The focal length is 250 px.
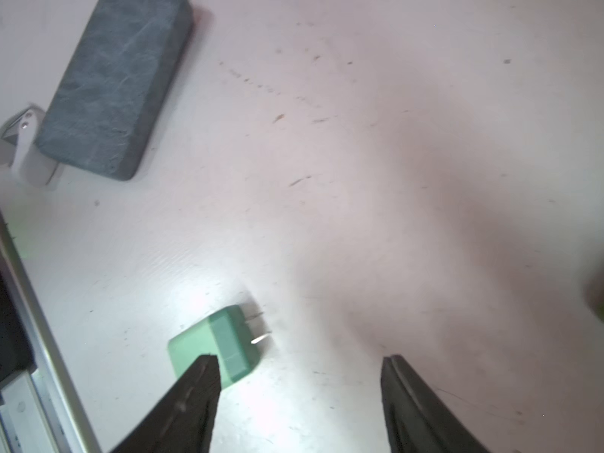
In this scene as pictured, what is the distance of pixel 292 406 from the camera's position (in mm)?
169

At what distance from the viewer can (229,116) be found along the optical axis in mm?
219

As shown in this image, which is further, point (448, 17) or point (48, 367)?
point (448, 17)

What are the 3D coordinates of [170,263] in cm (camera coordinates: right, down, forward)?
(-10.0, 2.6, 19.6)

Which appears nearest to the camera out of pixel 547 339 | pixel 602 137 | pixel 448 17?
pixel 547 339

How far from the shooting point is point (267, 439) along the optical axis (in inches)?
6.54

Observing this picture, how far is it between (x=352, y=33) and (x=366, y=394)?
272 millimetres

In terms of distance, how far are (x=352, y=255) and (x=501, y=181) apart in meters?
0.12

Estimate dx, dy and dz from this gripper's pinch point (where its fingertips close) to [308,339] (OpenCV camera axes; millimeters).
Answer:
(2, 23, 81)

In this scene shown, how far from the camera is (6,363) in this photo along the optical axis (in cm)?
18.8

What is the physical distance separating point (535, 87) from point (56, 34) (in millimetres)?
441

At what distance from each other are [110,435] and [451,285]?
9.93 inches

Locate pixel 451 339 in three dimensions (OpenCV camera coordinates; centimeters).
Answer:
(10.1, 7.1, 16.9)

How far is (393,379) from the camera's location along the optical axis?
0.08 meters

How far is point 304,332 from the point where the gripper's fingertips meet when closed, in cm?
8.4

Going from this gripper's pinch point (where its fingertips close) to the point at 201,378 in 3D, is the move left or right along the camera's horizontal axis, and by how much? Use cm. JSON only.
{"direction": "left", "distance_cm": 3.3}

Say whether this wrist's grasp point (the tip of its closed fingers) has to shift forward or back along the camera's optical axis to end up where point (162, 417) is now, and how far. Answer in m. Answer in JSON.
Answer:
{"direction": "back", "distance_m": 0.033}

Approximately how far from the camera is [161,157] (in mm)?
216

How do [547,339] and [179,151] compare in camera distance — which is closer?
[547,339]

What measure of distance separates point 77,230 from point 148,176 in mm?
69

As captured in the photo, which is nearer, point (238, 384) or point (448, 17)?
point (238, 384)

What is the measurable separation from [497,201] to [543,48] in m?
0.14

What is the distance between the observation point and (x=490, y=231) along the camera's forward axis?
0.594 feet

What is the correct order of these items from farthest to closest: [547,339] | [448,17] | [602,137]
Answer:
[448,17] > [602,137] > [547,339]

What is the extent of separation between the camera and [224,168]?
20.9 cm

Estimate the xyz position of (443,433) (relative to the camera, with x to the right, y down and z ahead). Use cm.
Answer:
(3.4, 4.7, 6.0)

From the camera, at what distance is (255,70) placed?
227 mm
